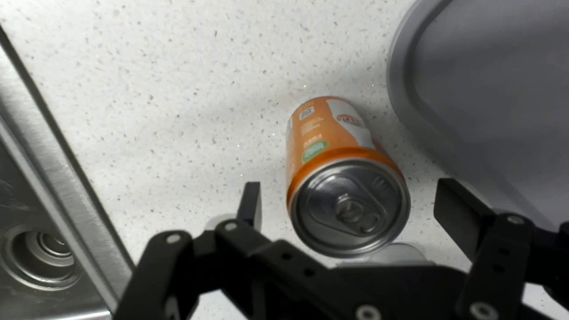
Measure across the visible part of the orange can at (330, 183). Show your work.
Actual span ≈ 5.1 cm
Edges: (289, 214), (381, 147)
Span in the image = sqrt((381 - 289)^2 + (214 - 147)^2) = 114 px
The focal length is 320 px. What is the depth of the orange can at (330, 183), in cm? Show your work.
Depth = focal length * actual span / span in the image = 320 * 5.1 / 114 = 14.3 cm
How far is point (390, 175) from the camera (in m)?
0.14
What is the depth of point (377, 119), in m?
0.24
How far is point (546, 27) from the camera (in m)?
0.21
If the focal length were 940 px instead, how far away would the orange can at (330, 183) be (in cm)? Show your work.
Depth = focal length * actual span / span in the image = 940 * 5.1 / 114 = 42.1 cm
